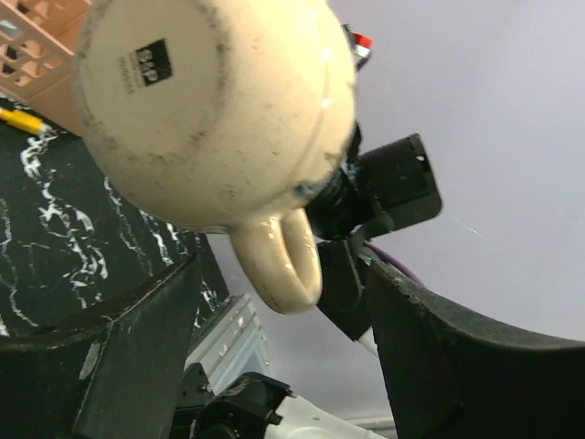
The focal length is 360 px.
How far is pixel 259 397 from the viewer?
353 millimetres

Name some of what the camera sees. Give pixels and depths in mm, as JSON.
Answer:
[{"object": "handle", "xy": [279, 265], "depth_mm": 124}]

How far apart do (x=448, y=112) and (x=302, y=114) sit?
17.97 inches

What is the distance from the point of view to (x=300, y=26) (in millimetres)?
100

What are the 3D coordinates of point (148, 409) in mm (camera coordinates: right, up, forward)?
(-37, -50, 95)

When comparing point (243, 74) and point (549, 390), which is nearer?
point (549, 390)

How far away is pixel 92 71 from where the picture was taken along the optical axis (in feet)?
0.343

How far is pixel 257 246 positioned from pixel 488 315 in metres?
0.555

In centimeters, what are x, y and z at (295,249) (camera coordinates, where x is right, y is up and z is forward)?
(0.4, -1.0, 13.5)

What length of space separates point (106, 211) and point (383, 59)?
1.372ft

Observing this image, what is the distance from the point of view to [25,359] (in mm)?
51

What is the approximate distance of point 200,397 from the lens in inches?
18.01

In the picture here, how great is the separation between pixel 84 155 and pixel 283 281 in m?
0.378

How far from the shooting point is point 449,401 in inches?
2.86

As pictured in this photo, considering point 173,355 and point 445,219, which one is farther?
point 445,219

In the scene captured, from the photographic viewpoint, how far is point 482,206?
50.7cm

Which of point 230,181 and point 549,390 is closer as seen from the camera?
point 549,390

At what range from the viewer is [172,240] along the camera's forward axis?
512mm
